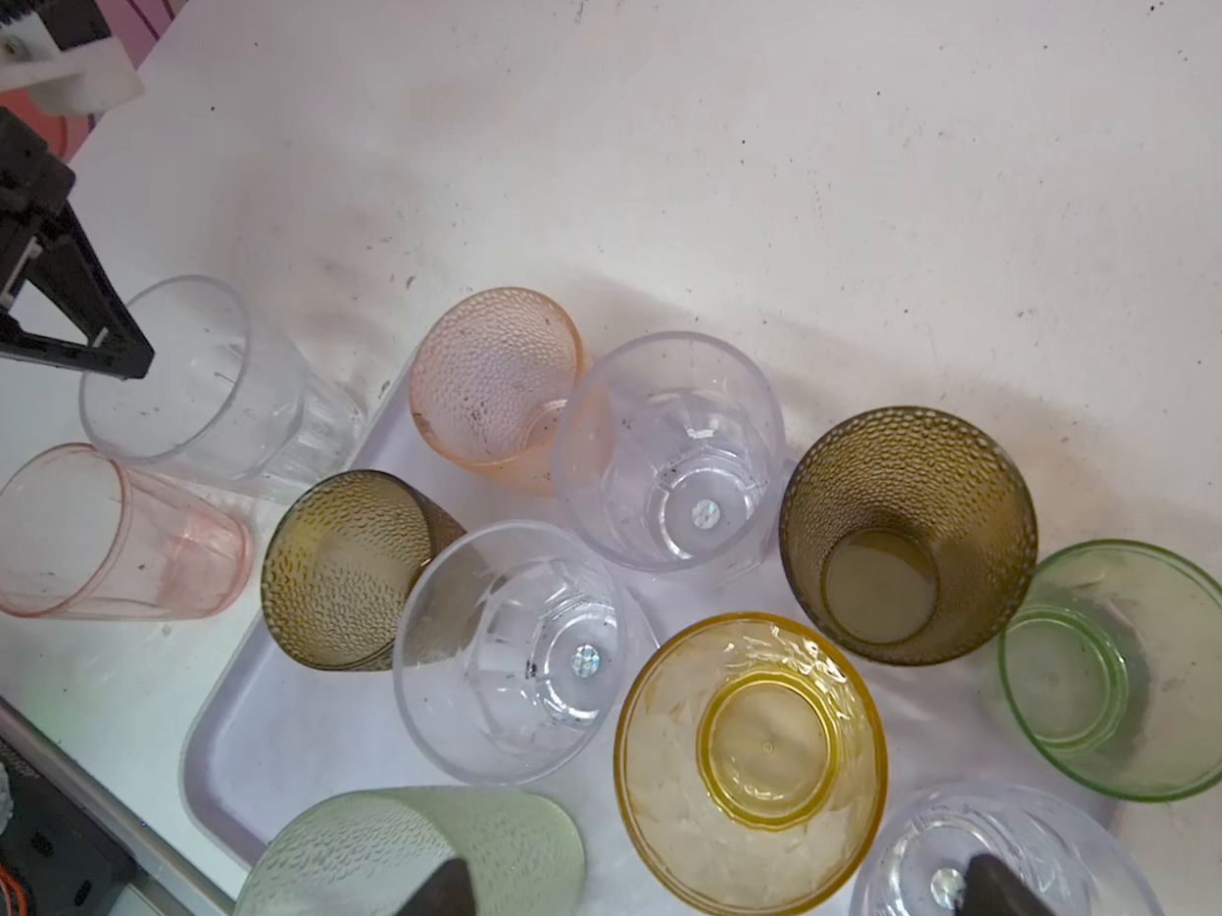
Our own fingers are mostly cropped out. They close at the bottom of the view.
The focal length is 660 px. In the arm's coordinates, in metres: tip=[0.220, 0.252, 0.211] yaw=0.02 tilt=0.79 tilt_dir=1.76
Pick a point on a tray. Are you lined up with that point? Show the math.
Tray: pixel (298, 734)
Where the gripper would land, going straight down: (780, 794)
Error right in the image: about -0.236 m
Error up in the image: about 0.026 m
Image right, in the arm's axes = (cos(yaw), sin(yaw)) = (cos(0.02), sin(0.02)) = (1.000, 0.020)
Image up, in the arm's axes = (-sin(yaw), cos(yaw)) = (-0.020, 1.000)
Move = error right * image right + error up * image up = -0.236 * (1.000, 0.020) + 0.026 * (-0.020, 1.000) = (-0.237, 0.021) m
Goal = tip + move = (0.220, 0.252) + (-0.237, 0.021) = (-0.017, 0.273) m
Length of the move = sqrt((-0.237)^2 + 0.021^2) = 0.238 m
Lined up (within 0.02 m)? 0.238 >= 0.02, so no
